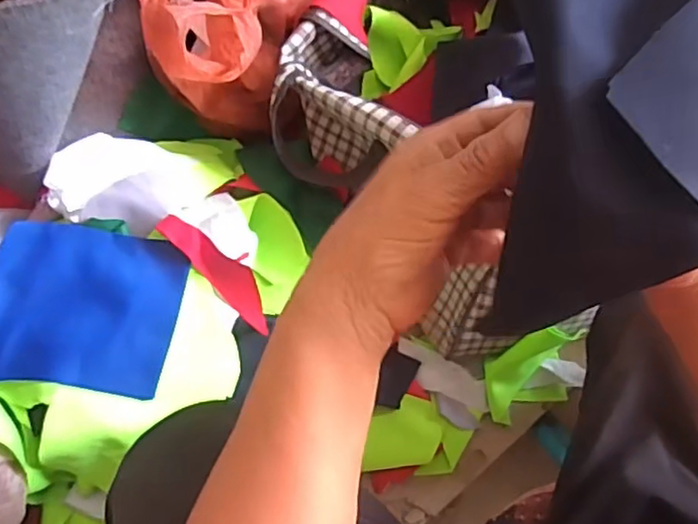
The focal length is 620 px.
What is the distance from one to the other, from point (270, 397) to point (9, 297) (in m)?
0.402

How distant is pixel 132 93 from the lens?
72.6cm

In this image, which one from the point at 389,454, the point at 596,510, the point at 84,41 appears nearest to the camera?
the point at 596,510

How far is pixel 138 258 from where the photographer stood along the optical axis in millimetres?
604

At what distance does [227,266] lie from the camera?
60.6 centimetres

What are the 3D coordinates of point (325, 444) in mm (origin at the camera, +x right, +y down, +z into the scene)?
(-9, 81, 274)

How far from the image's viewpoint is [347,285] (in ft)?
0.869

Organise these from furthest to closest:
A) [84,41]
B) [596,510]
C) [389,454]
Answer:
[389,454]
[84,41]
[596,510]

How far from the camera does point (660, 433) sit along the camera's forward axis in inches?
17.45

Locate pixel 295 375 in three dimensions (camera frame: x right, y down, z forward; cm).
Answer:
(-2.1, 4.9, 26.7)

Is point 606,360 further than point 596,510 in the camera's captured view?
Yes

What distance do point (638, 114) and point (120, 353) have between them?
1.615 ft

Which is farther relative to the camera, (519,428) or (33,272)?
(519,428)

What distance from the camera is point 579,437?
46.9cm

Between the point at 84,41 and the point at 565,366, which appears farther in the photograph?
the point at 565,366

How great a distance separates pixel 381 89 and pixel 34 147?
37.7 cm

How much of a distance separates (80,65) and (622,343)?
0.496m

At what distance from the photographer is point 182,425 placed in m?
0.377

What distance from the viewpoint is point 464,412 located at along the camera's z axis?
2.350 ft

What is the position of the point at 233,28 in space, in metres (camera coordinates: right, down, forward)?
(-0.114, -0.239, 0.655)

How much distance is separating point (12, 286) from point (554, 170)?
0.517 metres

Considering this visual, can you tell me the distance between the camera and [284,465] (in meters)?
0.265

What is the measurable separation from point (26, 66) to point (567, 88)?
413 mm
